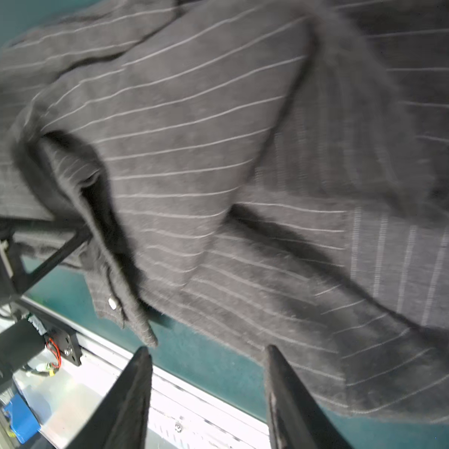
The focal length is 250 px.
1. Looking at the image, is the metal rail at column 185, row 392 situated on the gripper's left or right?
left
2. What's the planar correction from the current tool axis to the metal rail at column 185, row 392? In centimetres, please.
1.2 left, then 20.0 down
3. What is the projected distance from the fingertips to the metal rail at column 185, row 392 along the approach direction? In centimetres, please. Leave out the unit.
10.8
